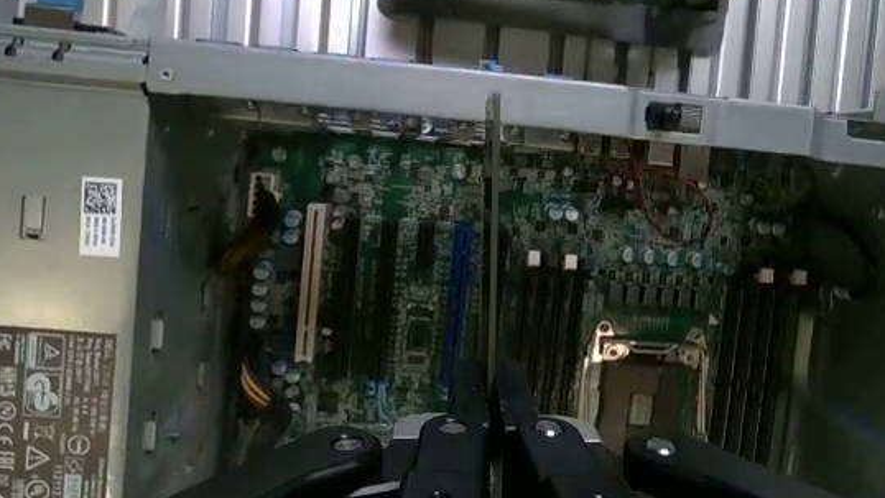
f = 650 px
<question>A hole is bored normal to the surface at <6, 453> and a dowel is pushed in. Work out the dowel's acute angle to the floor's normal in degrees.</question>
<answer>4</answer>
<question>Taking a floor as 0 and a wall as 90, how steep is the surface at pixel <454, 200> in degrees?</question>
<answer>2</answer>
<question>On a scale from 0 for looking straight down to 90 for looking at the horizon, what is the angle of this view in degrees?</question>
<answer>9</answer>
